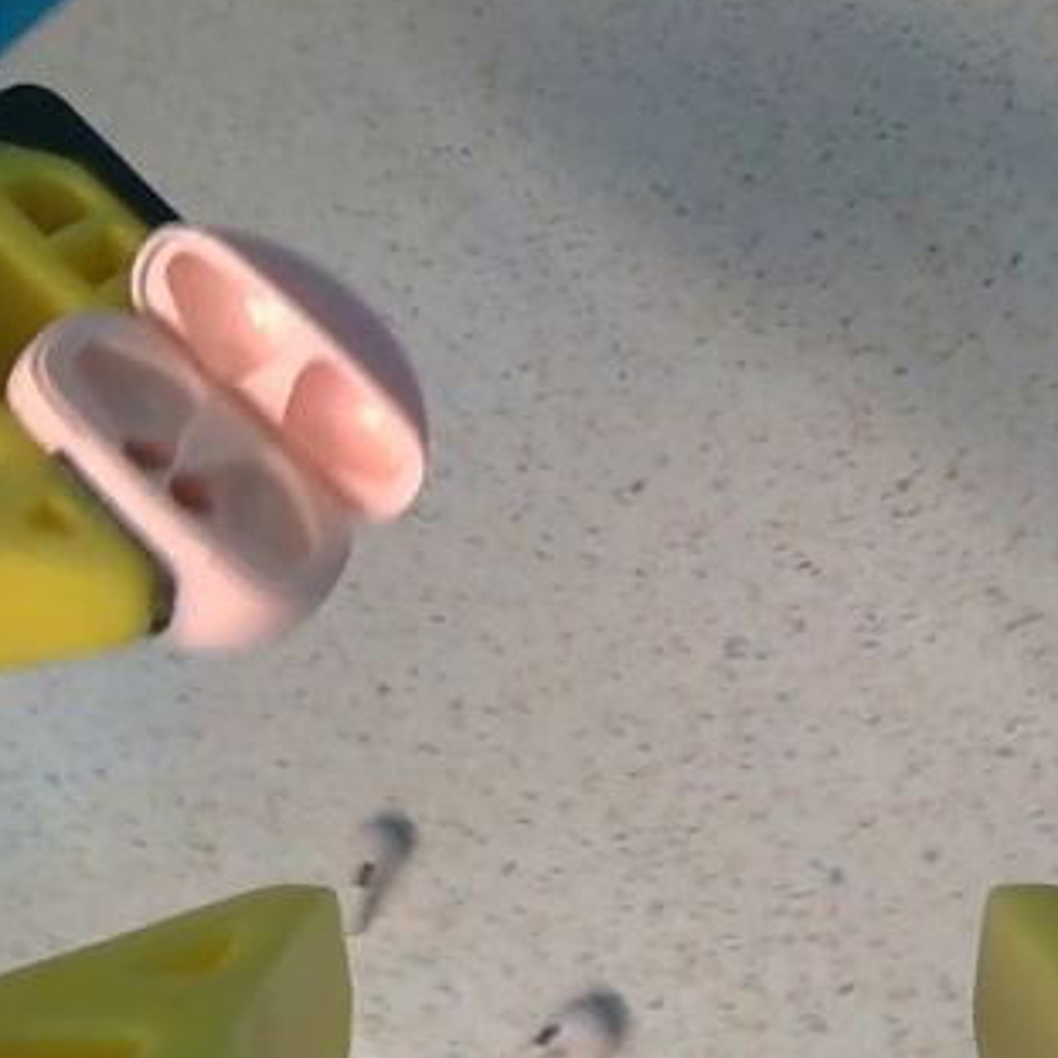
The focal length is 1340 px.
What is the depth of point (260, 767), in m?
0.430
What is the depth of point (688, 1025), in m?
0.364
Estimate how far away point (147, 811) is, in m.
0.435
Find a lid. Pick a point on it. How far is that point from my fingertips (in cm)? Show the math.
Where the fingertips would meet: pixel (660, 950), depth ≈ 9.3 cm
Lid: pixel (270, 324), depth ≈ 17.1 cm
Forward = object depth - fingertip depth = 17.1 - 9.3 = 7.8 cm
Right of the fingertips ≈ -4.9 cm
Down from the fingertips ≈ -5.1 cm
Distance = √(forward² + right² + down²) = √(7.8² + (-4.9)² + (-5.1)²) = 10.5 cm
